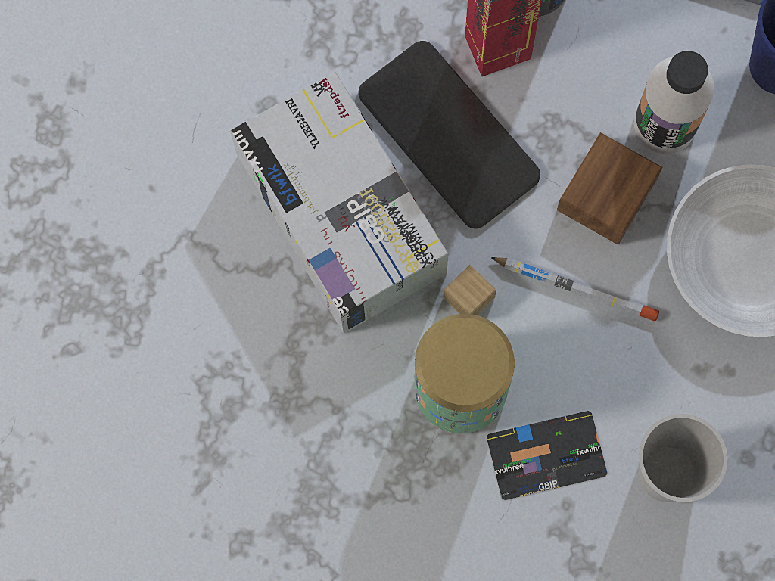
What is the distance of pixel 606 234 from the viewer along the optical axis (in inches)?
56.93

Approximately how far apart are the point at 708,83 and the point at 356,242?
29.9 cm

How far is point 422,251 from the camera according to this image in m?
1.39

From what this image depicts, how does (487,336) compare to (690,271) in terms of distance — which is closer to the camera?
(487,336)

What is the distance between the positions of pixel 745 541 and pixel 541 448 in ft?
0.57

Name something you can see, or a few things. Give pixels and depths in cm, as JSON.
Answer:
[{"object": "cup", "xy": [681, 459], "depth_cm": 141.0}, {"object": "cube", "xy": [469, 292], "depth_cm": 141.8}]

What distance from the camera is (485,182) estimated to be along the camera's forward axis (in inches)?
57.55

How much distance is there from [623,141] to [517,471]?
0.29 meters

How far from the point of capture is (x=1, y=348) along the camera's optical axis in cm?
144.2

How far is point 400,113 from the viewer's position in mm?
1477

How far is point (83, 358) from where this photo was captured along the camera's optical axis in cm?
144.0

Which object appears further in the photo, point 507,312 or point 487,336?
point 507,312

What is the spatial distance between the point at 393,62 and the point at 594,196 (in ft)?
0.67

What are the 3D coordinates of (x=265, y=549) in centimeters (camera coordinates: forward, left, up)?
(140.2, 9.6, -20.3)

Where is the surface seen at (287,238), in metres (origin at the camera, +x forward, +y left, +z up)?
(1.449, 0.081, 0.042)

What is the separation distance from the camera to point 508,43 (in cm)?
143.8

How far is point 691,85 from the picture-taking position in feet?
4.44
